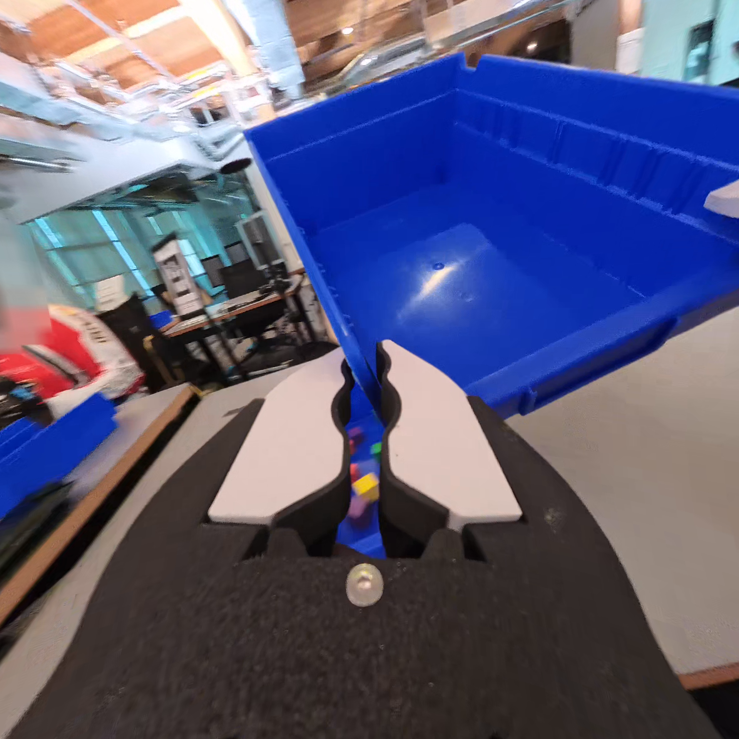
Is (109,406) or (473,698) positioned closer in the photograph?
(473,698)

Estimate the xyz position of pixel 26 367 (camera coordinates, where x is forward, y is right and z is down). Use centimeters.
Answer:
(101.3, -112.1, -0.6)

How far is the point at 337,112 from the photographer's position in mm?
272

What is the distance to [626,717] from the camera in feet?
0.122

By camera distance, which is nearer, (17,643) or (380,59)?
(17,643)

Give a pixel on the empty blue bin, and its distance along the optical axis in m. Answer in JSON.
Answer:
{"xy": [500, 248], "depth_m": 0.263}

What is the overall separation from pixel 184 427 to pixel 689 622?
2.960 ft

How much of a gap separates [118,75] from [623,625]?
5932 millimetres

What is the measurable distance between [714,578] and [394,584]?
1.191 feet

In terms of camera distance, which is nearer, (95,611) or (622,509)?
(95,611)

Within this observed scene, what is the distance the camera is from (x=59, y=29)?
290.5cm

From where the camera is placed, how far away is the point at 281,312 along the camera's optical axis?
2765 millimetres

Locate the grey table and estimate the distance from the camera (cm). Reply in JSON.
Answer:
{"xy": [619, 460], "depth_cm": 35.9}

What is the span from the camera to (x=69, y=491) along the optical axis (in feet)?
1.748

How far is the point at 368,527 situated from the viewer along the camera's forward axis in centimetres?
37.6

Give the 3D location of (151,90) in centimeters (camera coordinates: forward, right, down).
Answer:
(376.0, -264.4, -338.1)

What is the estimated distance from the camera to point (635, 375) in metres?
0.464

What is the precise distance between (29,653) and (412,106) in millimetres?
748

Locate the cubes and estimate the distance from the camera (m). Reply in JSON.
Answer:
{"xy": [366, 485], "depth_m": 0.403}

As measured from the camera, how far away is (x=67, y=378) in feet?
3.484
